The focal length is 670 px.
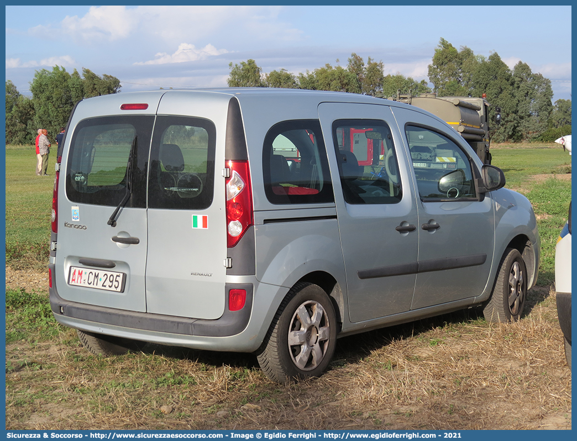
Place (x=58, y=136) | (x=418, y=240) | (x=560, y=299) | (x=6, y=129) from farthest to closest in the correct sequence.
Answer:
(x=6, y=129), (x=58, y=136), (x=418, y=240), (x=560, y=299)

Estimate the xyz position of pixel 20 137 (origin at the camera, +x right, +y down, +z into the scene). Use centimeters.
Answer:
(-3070, -947, 7681)

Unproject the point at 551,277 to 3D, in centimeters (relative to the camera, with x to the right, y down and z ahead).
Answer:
(333, 72, 850)

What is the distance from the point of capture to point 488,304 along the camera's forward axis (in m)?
6.28

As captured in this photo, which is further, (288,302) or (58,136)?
(58,136)

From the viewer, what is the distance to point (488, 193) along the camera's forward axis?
6.06m

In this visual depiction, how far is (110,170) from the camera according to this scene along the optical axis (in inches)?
182

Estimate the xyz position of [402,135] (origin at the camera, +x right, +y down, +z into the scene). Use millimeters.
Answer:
(922, -688, 5438)

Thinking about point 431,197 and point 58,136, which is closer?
point 431,197

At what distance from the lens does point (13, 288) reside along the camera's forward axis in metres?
7.50

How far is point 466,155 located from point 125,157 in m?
3.06

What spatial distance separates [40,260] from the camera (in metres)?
8.93

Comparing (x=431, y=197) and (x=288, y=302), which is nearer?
(x=288, y=302)

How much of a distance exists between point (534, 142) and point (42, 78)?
57.9 meters

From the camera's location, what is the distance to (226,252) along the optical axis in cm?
415

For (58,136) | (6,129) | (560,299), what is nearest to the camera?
(560,299)

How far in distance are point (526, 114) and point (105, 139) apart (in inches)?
3209

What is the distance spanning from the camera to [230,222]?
415 cm

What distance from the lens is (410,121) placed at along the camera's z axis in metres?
5.59

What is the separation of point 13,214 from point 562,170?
2533 cm

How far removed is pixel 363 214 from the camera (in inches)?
194

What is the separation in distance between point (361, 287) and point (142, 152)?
72.9 inches

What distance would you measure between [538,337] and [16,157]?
43.6 metres
